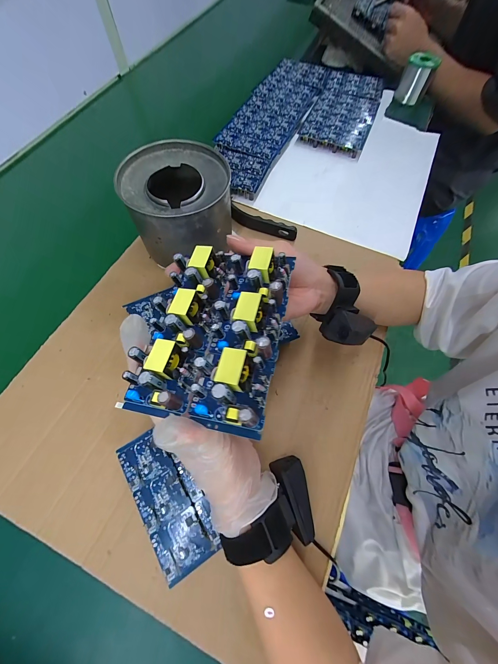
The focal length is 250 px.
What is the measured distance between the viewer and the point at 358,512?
1.302ft

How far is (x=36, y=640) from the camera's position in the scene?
0.235 metres

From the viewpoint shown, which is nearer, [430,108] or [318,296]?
[318,296]

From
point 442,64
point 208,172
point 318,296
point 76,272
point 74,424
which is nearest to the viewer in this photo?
point 318,296

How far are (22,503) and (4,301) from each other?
13.75 inches

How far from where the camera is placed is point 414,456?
326mm

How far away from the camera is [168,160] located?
346 mm

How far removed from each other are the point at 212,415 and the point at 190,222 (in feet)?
0.783

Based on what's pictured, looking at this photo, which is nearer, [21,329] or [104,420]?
[104,420]

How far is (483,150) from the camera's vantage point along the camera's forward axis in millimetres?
631

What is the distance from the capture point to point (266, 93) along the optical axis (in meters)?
0.582

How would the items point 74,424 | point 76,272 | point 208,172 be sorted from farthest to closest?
point 76,272, point 208,172, point 74,424

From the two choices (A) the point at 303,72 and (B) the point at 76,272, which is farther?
(A) the point at 303,72

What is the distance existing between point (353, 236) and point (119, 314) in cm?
61.1

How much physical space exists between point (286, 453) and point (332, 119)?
2.202 feet

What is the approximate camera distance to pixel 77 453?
284 millimetres

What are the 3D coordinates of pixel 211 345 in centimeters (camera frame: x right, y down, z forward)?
(-2.6, 0.9, 17.3)

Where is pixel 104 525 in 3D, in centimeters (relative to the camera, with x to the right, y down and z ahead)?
(-14.8, 19.9, 25.9)

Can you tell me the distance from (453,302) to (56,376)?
49.2cm

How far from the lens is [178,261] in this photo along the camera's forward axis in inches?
7.88

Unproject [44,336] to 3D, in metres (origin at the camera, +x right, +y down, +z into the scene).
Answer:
(-0.385, 0.008, 0.475)

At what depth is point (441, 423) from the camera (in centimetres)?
28.7

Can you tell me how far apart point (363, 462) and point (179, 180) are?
53.9 cm
